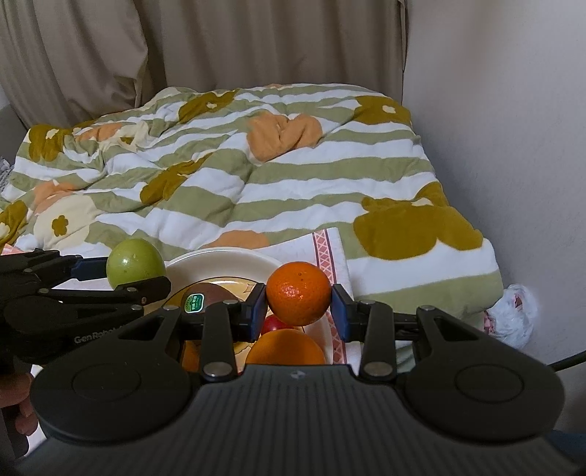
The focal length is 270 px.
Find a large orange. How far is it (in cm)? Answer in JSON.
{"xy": [297, 290], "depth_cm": 12.9}
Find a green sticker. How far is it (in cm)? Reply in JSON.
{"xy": [194, 303], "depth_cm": 21.1}
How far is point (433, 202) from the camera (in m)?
0.48
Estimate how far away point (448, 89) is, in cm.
70.0
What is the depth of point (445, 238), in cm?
38.3
